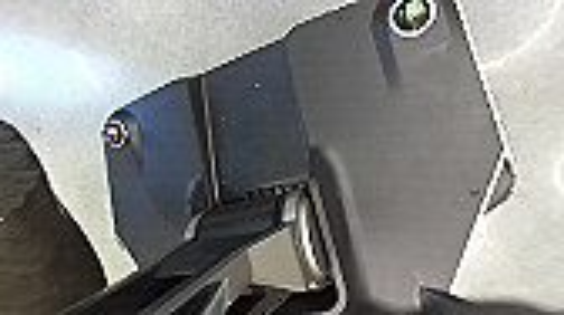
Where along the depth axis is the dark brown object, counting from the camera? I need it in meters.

0.292 m.

